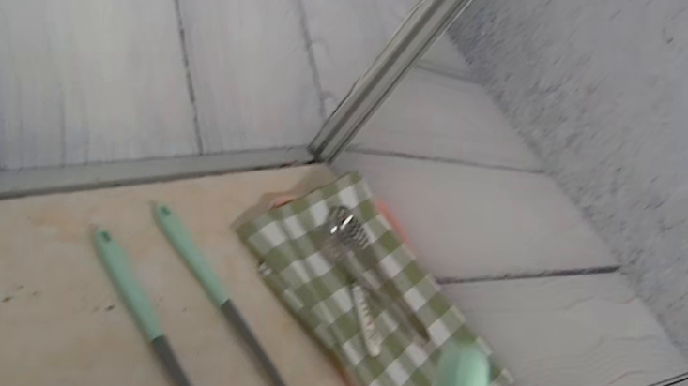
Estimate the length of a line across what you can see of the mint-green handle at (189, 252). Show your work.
Real span ≈ 11.5 cm
Endpoints: (156, 202), (224, 304)
Span in the image = √((224 - 156)² + (304 - 202)²) = 123 px
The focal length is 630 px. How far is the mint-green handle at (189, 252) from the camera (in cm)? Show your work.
Depth = focal length · real span / span in the image = 630 · 11.5 / 123 = 58.9 cm
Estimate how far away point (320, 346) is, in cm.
64.2
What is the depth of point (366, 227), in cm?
75.4
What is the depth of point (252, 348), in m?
0.579
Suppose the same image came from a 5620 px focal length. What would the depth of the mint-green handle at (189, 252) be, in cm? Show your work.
Depth = focal length · real span / span in the image = 5620 · 11.5 / 123 = 525.4 cm
